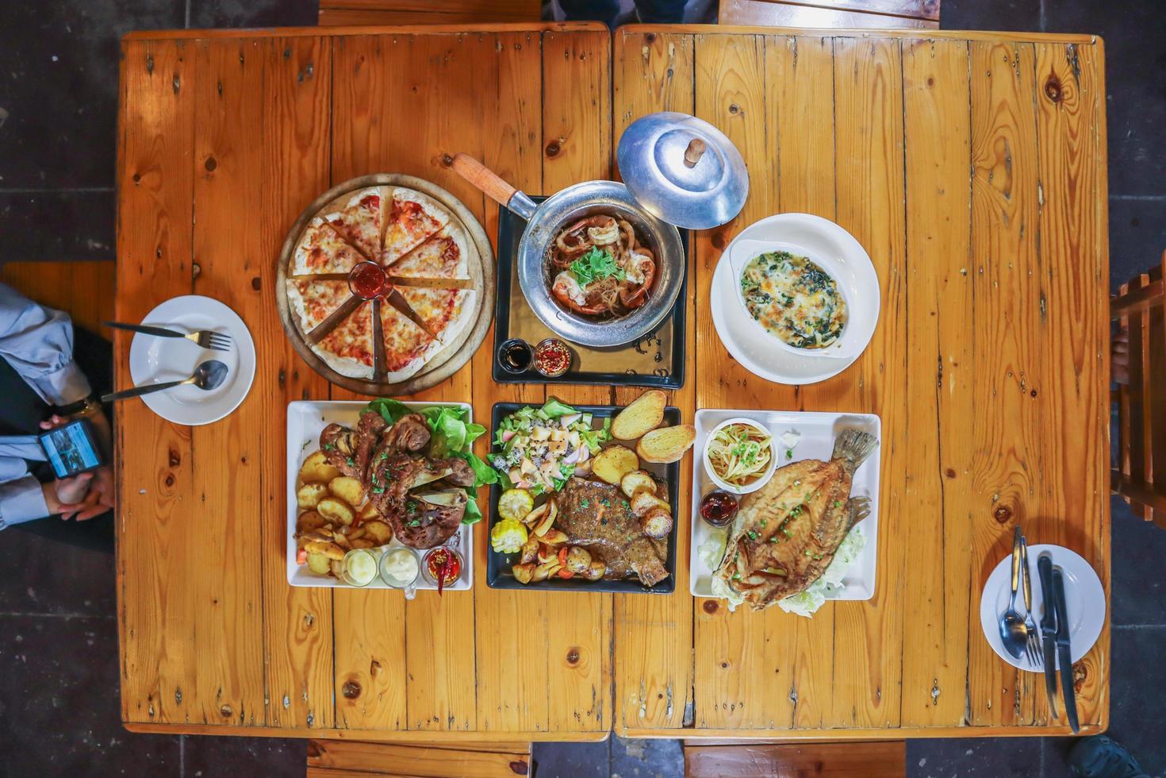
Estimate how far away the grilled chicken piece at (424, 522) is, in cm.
215.2
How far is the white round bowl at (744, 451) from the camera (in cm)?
230.5
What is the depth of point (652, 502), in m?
2.318
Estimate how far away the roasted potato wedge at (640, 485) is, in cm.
234.8
